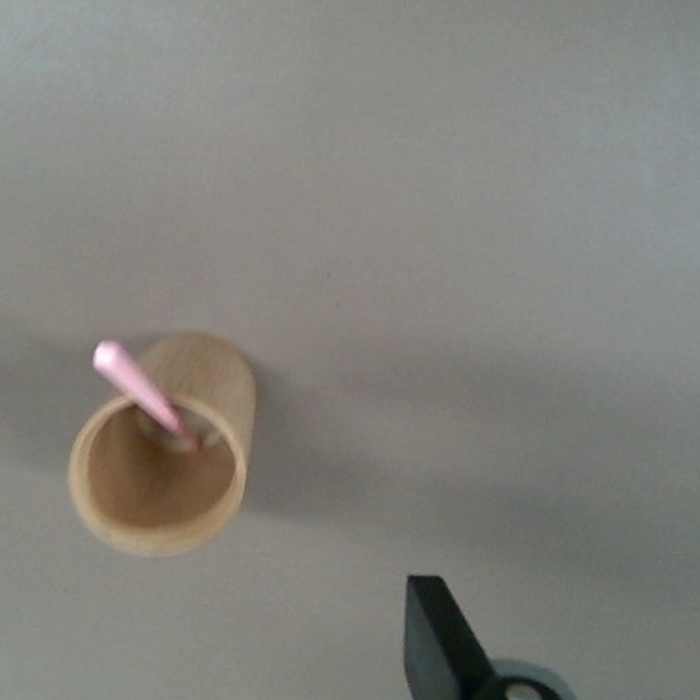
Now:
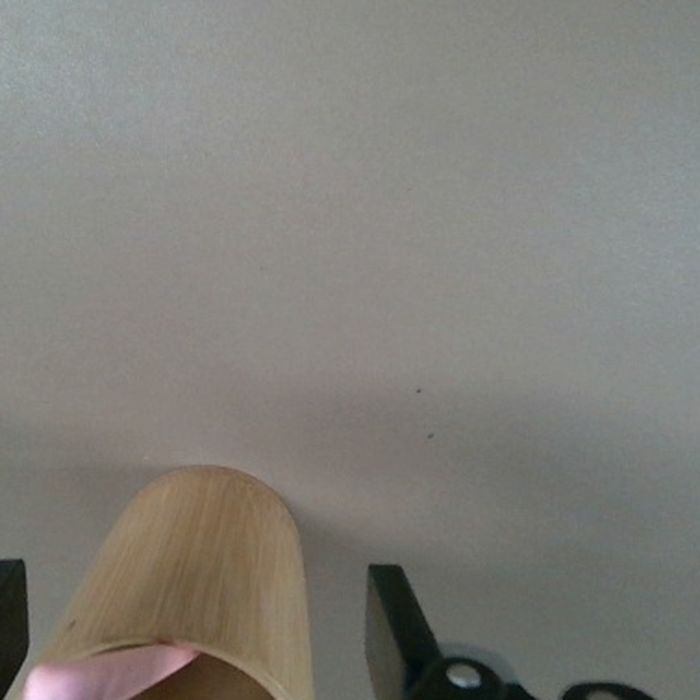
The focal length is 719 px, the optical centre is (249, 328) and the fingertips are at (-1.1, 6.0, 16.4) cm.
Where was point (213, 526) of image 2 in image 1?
[190, 355]
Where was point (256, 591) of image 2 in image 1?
[213, 383]
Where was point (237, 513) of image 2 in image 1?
[206, 352]
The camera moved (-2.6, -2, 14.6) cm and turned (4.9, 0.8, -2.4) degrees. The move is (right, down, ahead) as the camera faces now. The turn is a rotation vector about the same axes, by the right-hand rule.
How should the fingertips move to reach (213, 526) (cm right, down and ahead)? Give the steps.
Match in image 1: (190, 355)
Lens distortion: small
With the camera's turn undone = (190, 355) rotated by (-4.9, -0.8, 2.4) degrees = (177, 414)
Disparity in y = 414 - 526 = -112 px
Pixels from centre = 414 - 328 = 86 px
Depth = (focal length * move down - pixels from centre * move ahead) / disparity = (719 * (-2) - 86 * 14.6) / (-112) = (-1438 - 1255.6) / (-112) = -2693.6 / (-112) = 24.1 cm
Right of the camera = (x - centre x) * depth / focal length = (213 - 249) * 24.1 / 719 = -1.2 cm
Down from the camera = (y - centre y) * depth / focal length = (526 - 328) * 24.1 / 719 = 6.6 cm
From the fingertips = (right, down, depth) - fingertips = (-1.2, 6.6, 24.1) - (-1.1, 6.0, 16.4) = (-0.1, 0.6, 7.7) cm
Between the fingers? no
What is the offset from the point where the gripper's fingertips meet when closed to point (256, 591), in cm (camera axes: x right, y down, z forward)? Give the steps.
Match in image 1: (213, 383)
Lens distortion: small
With the camera's turn undone = (213, 383) rotated by (-4.9, -0.8, 2.4) degrees = (199, 444)
Disparity in y = 444 - 591 = -147 px
Pixels from centre = 444 - 328 = 116 px
Depth = (focal length * move down - pixels from centre * move ahead) / disparity = (719 * (-2) - 116 * 14.6) / (-147) = (-1438 - 1693.6) / (-147) = -3131.6 / (-147) = 21.3 cm
Right of the camera = (x - centre x) * depth / focal length = (256 - 249) * 21.3 / 719 = 0.2 cm
Down from the camera = (y - centre y) * depth / focal length = (591 - 328) * 21.3 / 719 = 7.8 cm
From the fingertips = (right, down, depth) - fingertips = (0.2, 7.8, 21.3) - (-1.1, 6.0, 16.4) = (1.3, 1.8, 4.9) cm
Between the fingers? no
